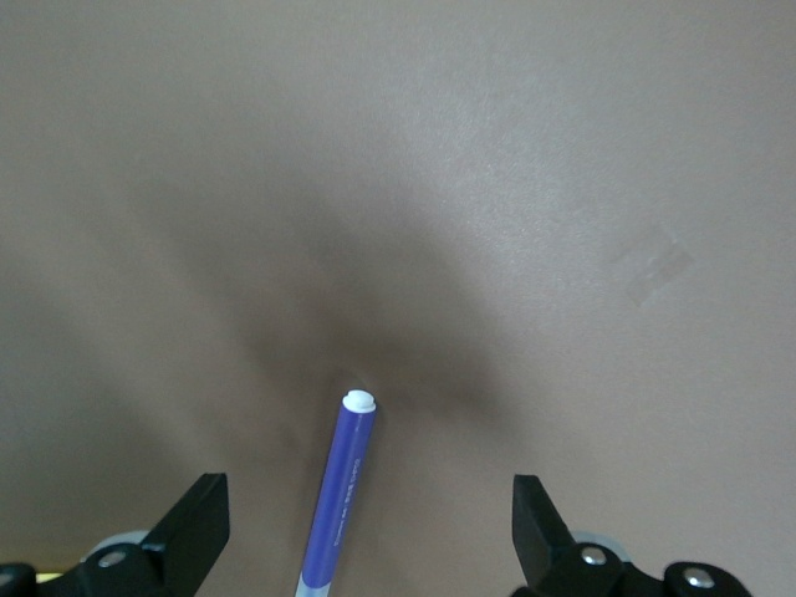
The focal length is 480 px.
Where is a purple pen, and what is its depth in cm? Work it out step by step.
Position in the image: (357, 411)
Edge pixels: (321, 491), (352, 499)
Size in pixels = √((352 − 321)² + (499 − 491)²) = 32 px
Physical size ≈ 1.5 cm
Distance = focal length × physical size ÷ size in pixels = 480 × 1.5 ÷ 32 = 22.5 cm
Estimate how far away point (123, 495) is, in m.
0.238
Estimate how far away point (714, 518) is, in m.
0.217
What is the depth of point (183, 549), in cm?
12.0
